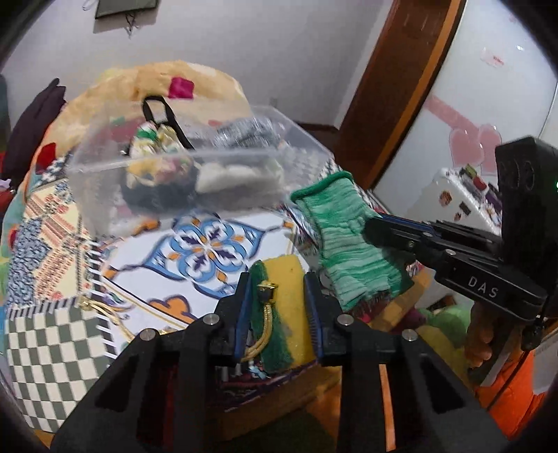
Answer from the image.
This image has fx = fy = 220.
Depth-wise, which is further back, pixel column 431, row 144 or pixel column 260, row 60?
pixel column 260, row 60

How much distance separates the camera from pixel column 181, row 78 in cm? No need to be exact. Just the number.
52

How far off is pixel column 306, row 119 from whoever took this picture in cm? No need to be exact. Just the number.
195

